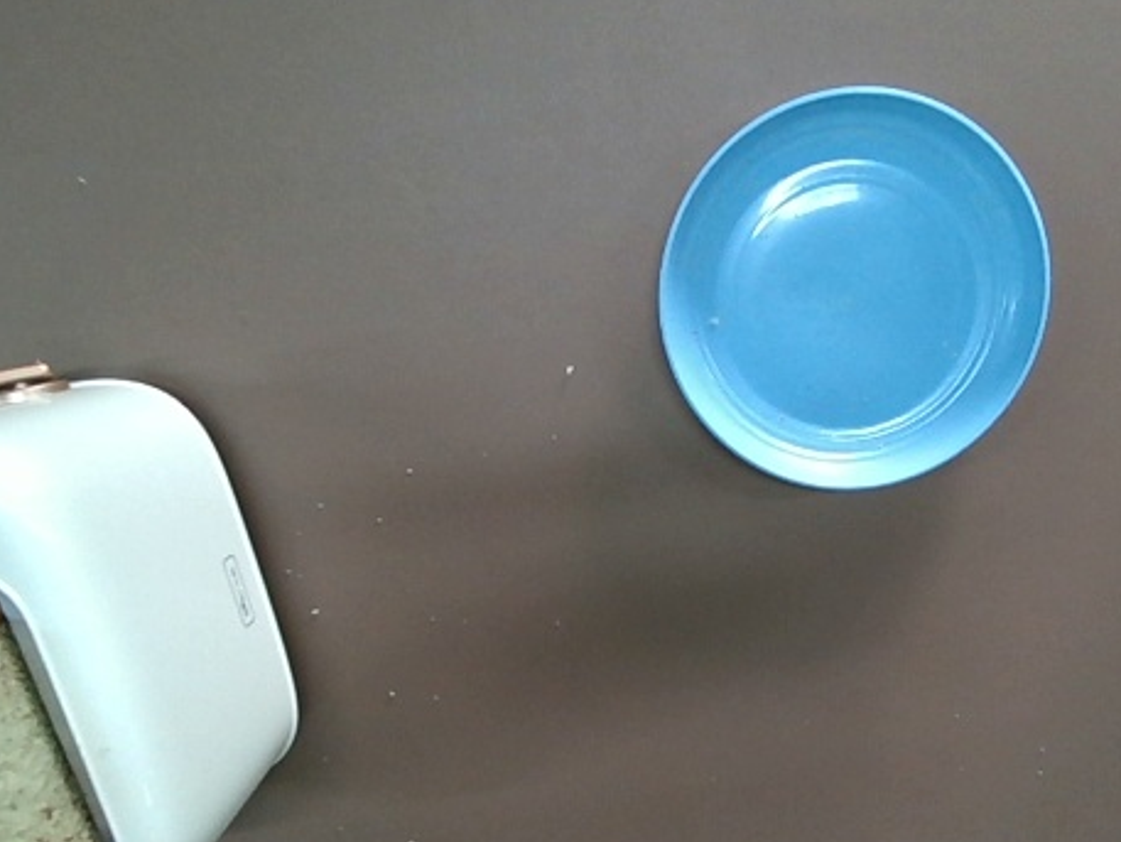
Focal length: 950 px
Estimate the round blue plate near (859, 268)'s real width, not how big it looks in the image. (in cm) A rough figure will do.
Around 20 centimeters.
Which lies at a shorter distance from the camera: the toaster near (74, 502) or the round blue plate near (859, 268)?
The toaster.
